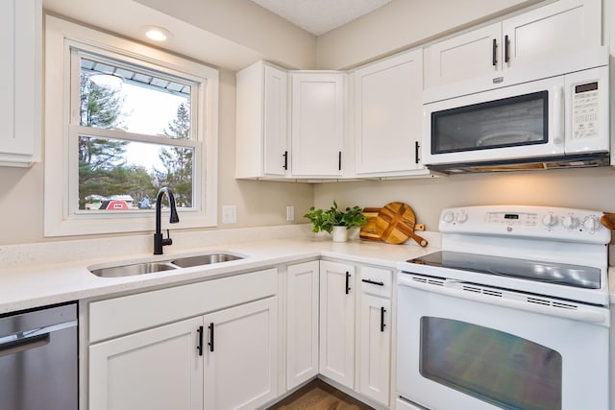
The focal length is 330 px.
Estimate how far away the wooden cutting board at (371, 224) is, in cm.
244.7
